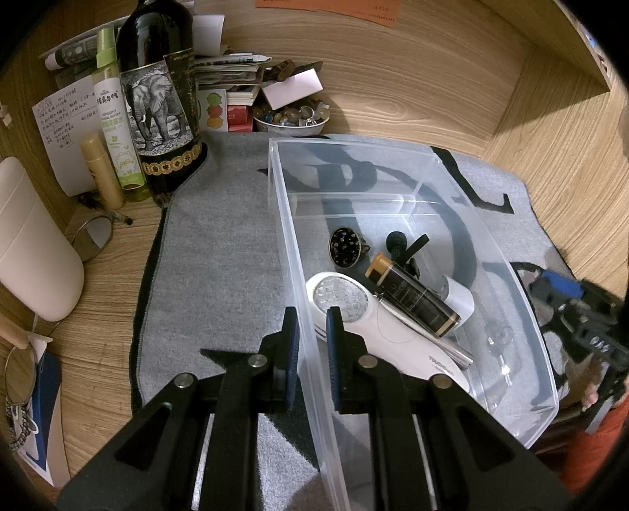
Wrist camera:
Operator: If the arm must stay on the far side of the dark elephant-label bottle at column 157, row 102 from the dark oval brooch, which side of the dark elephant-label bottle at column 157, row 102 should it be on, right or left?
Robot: left
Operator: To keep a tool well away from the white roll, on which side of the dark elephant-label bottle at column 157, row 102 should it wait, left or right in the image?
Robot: left
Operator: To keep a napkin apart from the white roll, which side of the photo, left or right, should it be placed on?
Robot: left
